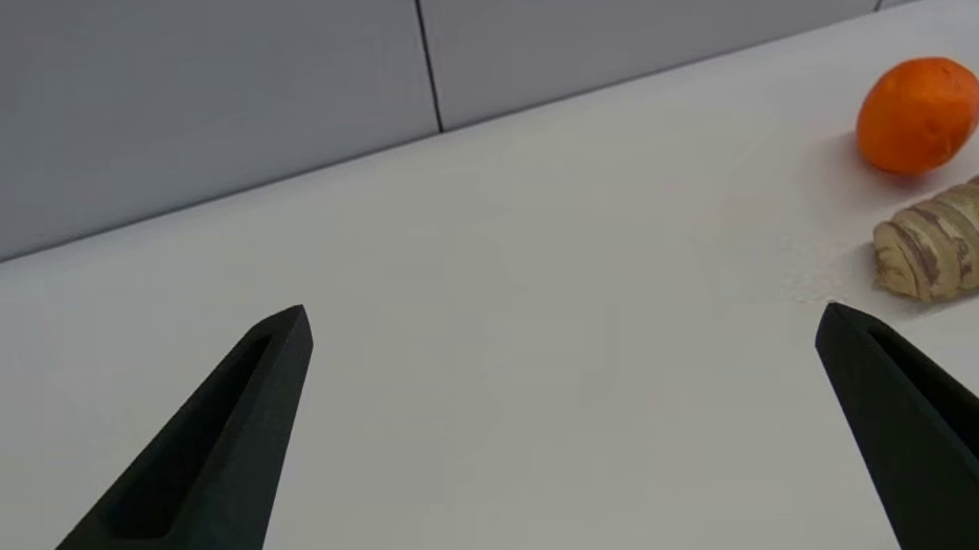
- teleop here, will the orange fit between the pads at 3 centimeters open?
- No
